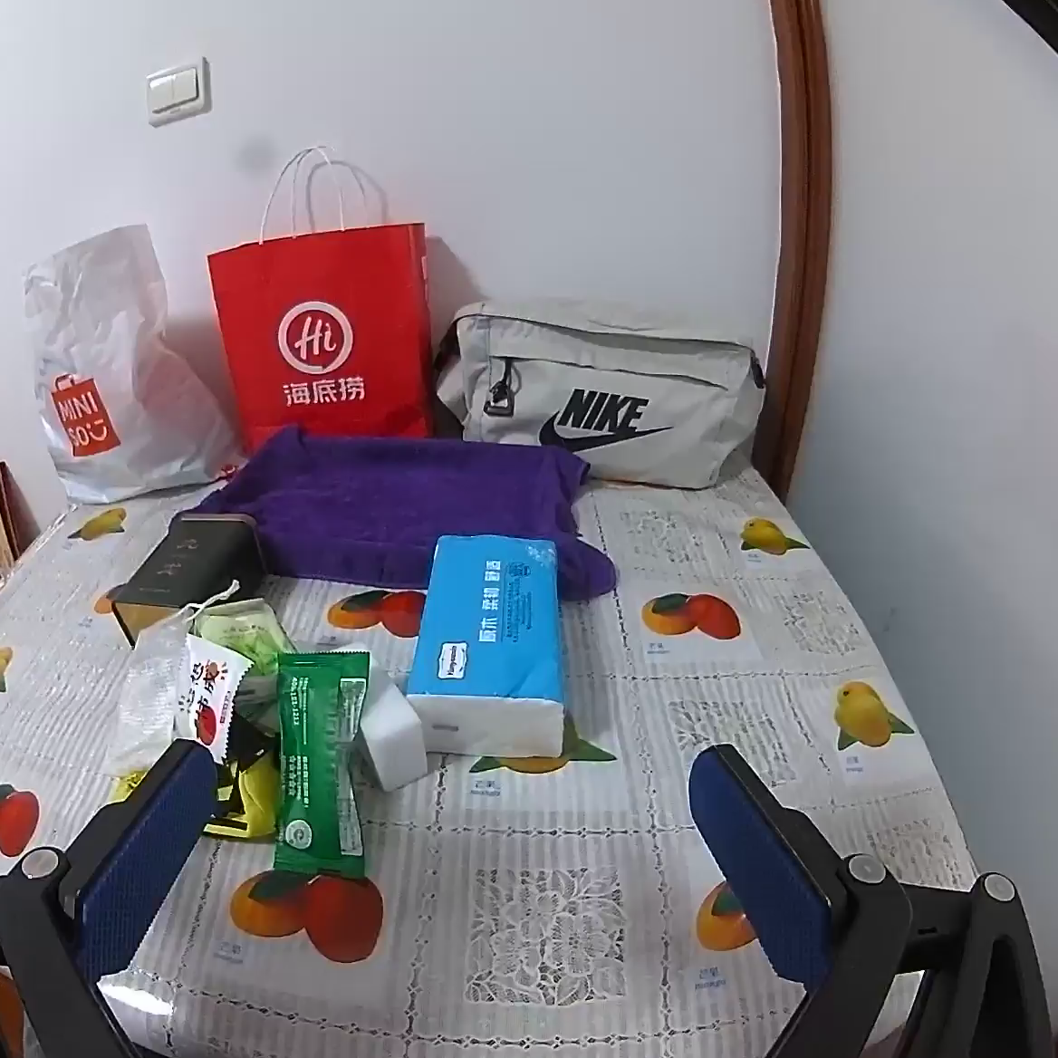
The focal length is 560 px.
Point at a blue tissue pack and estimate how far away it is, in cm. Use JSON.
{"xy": [485, 687], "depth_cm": 30.2}
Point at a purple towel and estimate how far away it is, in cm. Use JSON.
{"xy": [339, 506], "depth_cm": 56.0}
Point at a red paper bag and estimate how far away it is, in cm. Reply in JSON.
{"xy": [323, 314], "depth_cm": 54.6}
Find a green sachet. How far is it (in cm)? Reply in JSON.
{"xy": [323, 687], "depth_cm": 29.9}
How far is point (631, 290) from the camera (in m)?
0.63
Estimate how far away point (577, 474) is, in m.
0.55
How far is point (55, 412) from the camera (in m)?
0.53
